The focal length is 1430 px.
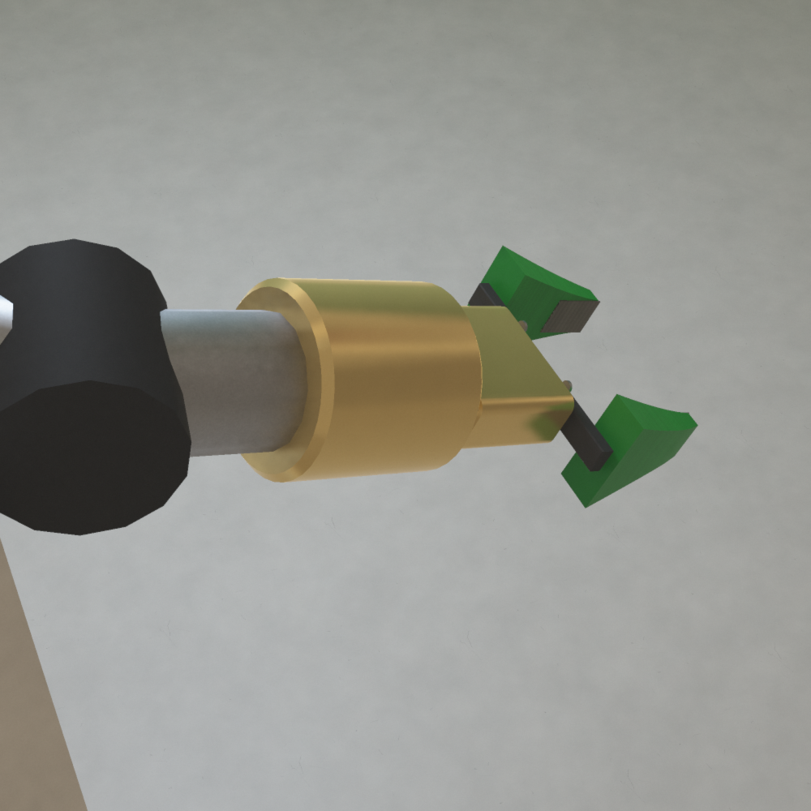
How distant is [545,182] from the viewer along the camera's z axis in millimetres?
2059

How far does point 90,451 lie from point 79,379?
27 mm

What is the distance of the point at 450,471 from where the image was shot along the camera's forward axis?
1.64 m

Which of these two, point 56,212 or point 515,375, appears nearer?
point 515,375

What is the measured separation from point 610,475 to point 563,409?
31 millimetres

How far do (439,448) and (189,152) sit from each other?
5.610ft

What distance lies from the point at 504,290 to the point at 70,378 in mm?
229

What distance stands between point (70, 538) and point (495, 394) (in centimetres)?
114.6

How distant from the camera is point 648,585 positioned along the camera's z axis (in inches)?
59.63

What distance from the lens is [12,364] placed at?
0.41 m

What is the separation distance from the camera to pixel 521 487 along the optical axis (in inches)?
63.88

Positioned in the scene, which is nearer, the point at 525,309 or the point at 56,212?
the point at 525,309

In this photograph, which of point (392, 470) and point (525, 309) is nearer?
point (392, 470)

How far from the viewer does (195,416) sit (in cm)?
44.4

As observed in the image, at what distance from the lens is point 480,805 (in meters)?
1.33

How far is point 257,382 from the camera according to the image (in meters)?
0.46

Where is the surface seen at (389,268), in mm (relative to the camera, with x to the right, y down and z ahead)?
(-21, -185, 1921)

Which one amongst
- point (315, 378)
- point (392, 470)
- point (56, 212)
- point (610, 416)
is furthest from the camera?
point (56, 212)

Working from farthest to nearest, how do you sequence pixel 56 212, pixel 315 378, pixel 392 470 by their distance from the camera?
pixel 56 212 > pixel 392 470 > pixel 315 378

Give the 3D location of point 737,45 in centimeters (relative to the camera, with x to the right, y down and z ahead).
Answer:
(54.1, -58.6, 233.2)

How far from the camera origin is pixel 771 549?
154.8cm

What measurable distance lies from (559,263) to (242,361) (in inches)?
59.07

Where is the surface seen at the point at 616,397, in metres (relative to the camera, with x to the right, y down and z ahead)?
(0.079, -0.003, 0.535)
